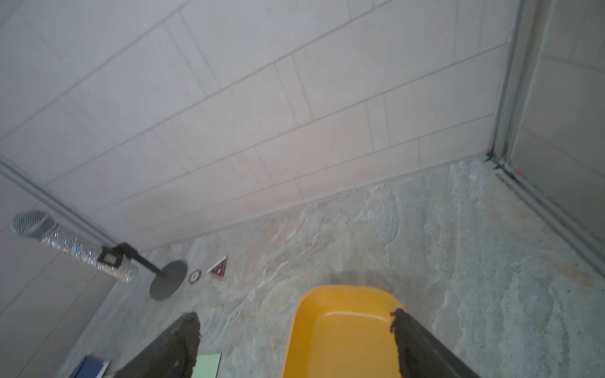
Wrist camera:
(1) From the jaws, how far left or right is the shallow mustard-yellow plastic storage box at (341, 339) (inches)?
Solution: right by 3.0 in
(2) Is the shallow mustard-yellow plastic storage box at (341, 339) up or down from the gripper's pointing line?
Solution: down
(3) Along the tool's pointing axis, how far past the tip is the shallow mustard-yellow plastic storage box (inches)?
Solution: 6.1 in
